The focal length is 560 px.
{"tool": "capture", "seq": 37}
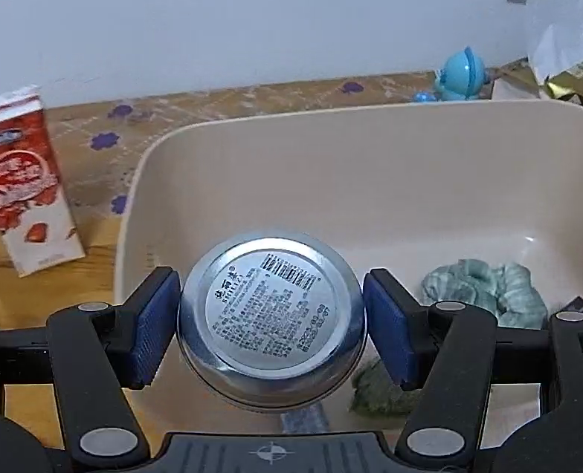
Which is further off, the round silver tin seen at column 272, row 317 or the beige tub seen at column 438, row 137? The beige tub.
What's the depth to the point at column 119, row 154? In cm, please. 48.5 cm.
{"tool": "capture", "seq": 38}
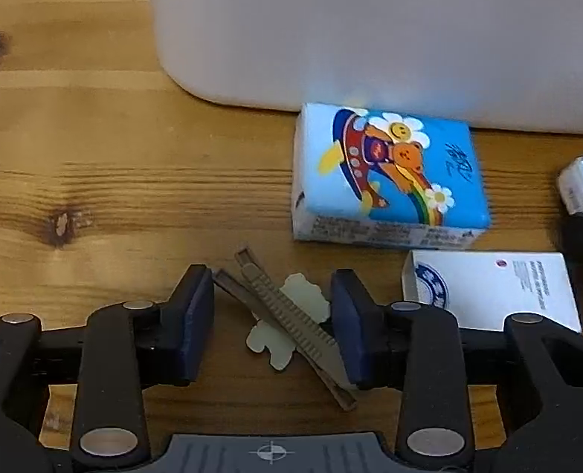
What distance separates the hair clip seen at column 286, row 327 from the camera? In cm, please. 16.5 cm.
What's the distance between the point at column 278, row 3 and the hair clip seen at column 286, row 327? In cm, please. 9.6 cm.
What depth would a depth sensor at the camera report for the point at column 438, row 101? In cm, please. 19.1 cm.
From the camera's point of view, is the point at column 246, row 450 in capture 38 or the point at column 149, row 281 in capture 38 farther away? The point at column 149, row 281 in capture 38.
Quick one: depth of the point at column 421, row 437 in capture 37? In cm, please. 6.7 cm.
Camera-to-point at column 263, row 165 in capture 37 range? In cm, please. 33.0 cm.
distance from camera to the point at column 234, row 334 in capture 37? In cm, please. 12.7 cm.
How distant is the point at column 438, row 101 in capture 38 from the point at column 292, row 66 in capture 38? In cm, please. 5.5 cm.
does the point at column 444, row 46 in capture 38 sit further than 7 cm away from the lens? Yes.
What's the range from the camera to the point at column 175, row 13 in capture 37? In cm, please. 51.0 cm.
